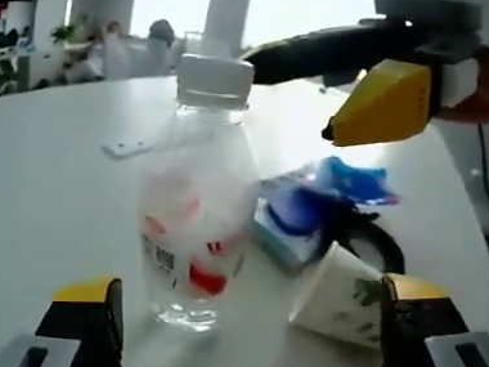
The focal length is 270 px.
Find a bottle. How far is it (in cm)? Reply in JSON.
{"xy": [198, 179], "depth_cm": 10.9}
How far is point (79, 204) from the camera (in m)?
0.270
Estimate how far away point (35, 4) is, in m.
3.248
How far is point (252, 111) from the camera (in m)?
0.772
